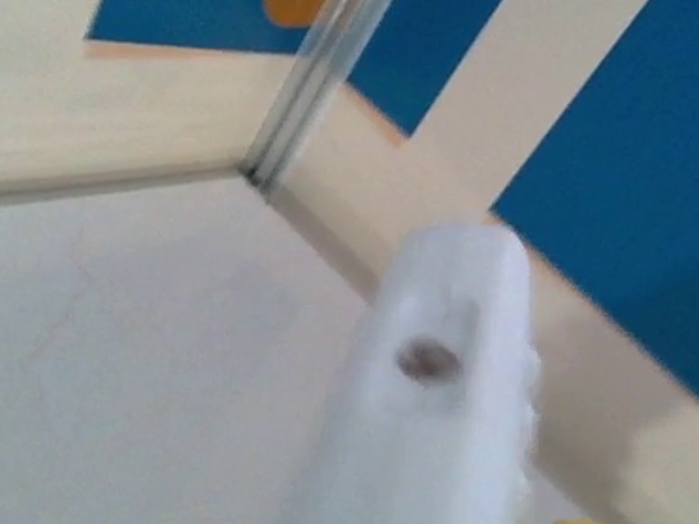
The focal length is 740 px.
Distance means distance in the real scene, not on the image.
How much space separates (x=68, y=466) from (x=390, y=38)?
19.78 inches

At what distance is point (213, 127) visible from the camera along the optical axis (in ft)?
2.47

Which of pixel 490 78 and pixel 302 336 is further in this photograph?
pixel 490 78

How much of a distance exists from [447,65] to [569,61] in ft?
0.40

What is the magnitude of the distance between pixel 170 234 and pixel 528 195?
32.8 cm

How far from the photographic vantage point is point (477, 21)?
69.6 cm

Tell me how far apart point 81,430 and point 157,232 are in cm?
22.5

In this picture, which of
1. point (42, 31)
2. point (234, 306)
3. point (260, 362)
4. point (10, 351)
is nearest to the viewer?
point (10, 351)

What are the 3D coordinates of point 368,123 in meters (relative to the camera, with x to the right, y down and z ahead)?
(0.021, -0.144, 0.780)

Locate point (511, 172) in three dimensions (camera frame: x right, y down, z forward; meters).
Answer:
(0.156, -0.086, 0.703)

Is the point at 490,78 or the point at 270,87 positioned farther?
the point at 270,87

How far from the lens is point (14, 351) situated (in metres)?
0.48

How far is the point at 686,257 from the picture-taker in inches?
24.62

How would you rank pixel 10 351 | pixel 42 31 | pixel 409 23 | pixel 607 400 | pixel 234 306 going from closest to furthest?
pixel 10 351 → pixel 42 31 → pixel 234 306 → pixel 607 400 → pixel 409 23

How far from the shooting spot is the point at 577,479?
0.69 meters

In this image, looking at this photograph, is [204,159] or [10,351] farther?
[204,159]

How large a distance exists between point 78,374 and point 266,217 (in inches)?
11.81

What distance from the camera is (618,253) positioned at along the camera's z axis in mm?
659

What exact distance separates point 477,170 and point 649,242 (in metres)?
0.18

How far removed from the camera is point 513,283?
0.08m

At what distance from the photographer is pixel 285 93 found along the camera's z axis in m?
0.79

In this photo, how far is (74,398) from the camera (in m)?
0.48

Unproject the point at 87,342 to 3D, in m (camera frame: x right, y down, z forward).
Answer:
(-0.175, 0.054, 0.520)
